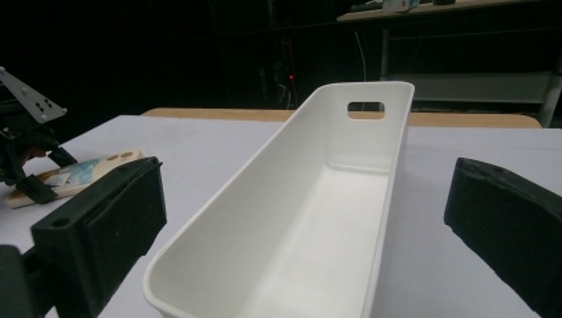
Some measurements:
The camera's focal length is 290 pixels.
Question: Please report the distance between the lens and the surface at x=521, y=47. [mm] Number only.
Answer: 1443

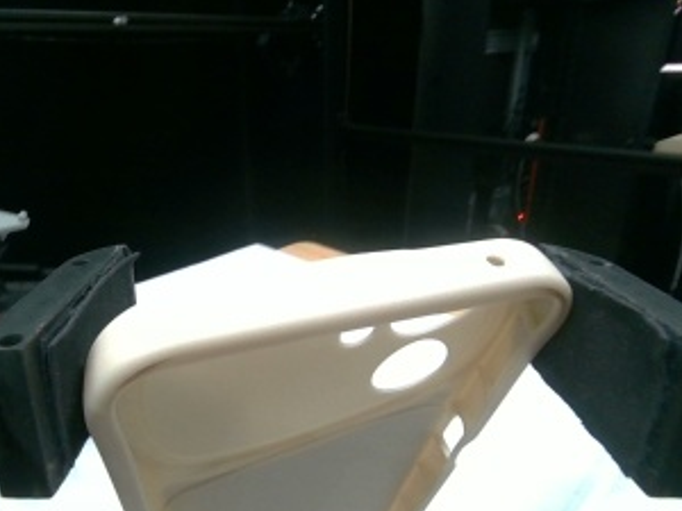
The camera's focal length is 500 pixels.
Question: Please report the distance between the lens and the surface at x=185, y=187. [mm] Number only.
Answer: 1408

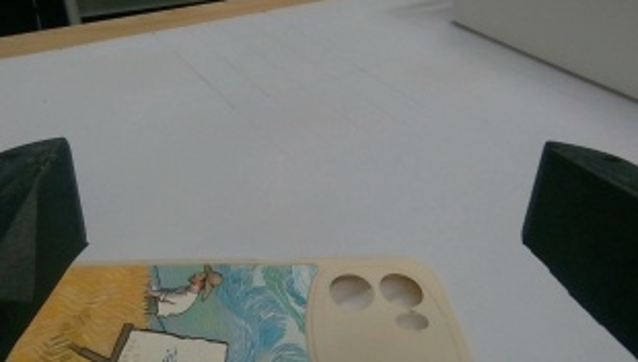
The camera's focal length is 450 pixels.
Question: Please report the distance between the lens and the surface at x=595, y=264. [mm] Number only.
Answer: 79

